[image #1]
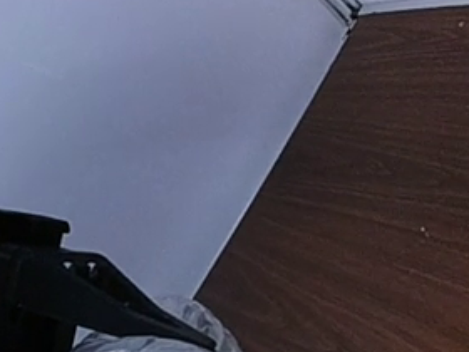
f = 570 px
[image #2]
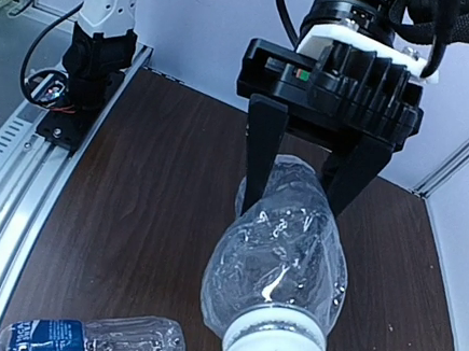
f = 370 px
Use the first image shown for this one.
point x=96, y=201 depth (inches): 27
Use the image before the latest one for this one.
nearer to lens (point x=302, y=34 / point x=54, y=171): point x=54, y=171
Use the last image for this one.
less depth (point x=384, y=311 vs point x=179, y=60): point x=384, y=311
